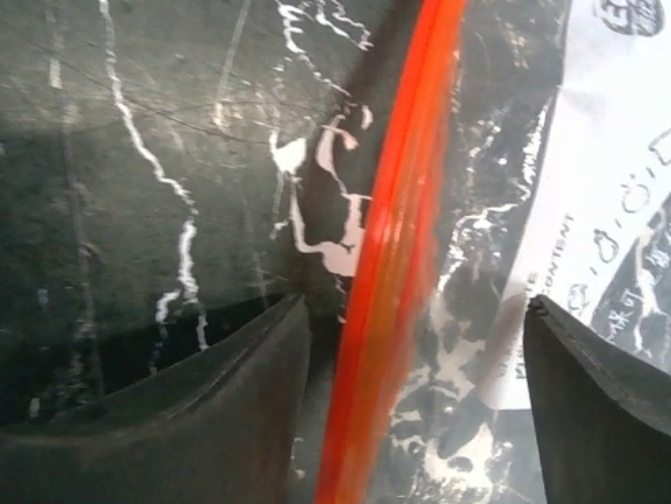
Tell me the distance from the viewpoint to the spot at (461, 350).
17.8 cm, roughly.

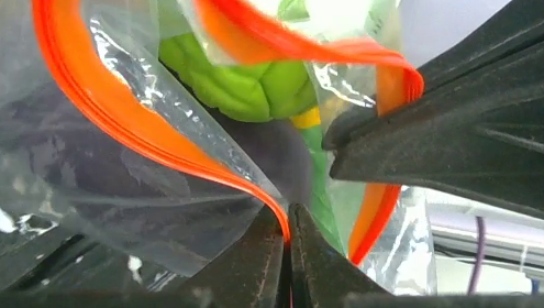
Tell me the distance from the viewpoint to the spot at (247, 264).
9.3 cm, roughly.

